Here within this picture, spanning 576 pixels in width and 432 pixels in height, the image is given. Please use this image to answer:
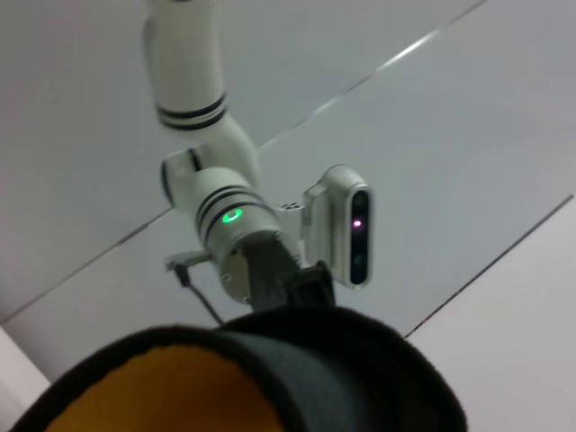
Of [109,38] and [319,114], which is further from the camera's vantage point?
[319,114]

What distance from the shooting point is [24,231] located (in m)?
0.624

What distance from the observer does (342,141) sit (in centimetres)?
77.7

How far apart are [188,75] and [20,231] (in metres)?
0.336

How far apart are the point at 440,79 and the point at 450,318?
37.3 cm

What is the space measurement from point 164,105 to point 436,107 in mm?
524

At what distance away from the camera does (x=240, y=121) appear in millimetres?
711

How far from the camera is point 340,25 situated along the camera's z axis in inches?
29.41

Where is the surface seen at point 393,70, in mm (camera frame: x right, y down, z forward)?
(144, -213, 794)

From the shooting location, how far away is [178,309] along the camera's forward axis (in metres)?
0.712

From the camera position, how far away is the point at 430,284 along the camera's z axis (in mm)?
884

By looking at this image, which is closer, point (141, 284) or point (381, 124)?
point (141, 284)

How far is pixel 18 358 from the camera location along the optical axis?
60.1 cm

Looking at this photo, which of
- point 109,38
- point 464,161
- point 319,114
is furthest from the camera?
point 464,161

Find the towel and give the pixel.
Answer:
(252,379)

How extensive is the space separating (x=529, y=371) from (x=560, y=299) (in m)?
0.135

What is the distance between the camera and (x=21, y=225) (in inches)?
24.46

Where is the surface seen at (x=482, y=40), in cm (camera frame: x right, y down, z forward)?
(29.2, -27.4, 85.1)
